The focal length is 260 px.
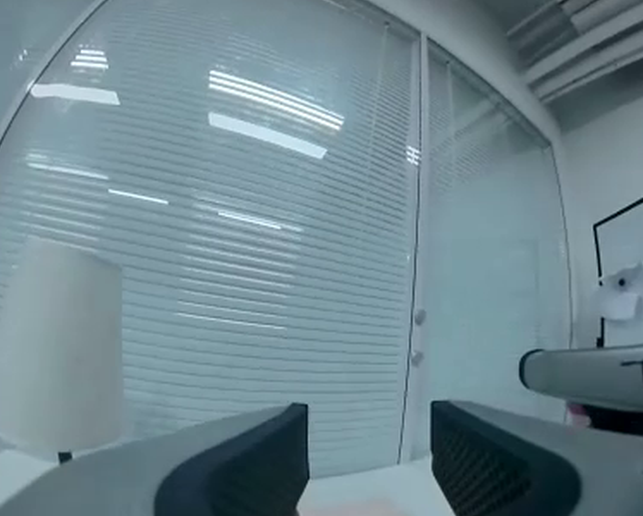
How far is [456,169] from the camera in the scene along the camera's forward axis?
815mm

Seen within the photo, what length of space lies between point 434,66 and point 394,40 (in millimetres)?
204

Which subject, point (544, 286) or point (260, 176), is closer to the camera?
point (260, 176)

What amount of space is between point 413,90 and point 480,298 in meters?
0.790

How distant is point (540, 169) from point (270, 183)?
4.735ft

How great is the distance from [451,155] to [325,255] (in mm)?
613

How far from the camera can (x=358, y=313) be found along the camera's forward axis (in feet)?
1.983

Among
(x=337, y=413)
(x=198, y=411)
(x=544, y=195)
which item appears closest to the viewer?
(x=198, y=411)

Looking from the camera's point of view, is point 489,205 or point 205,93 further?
point 489,205

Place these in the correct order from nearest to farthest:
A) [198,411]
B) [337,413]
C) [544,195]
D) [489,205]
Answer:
[198,411] < [337,413] < [489,205] < [544,195]

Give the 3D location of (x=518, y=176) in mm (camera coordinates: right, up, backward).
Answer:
(901, 407, -980)

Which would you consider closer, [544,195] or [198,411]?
[198,411]

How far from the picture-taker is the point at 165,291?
0.487m

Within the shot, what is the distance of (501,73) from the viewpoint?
1.128 m

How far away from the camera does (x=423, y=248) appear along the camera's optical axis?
0.684m

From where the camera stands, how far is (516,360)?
2.453 feet

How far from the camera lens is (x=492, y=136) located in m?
0.966

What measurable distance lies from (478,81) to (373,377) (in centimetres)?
142.9

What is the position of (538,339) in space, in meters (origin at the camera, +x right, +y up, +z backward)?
(0.899, -0.337, -0.817)

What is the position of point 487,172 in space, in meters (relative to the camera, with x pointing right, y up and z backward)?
(0.649, 0.357, -0.886)

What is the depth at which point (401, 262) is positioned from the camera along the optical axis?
2.189 feet

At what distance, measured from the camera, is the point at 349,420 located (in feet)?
1.754

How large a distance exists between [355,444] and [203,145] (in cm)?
77.0
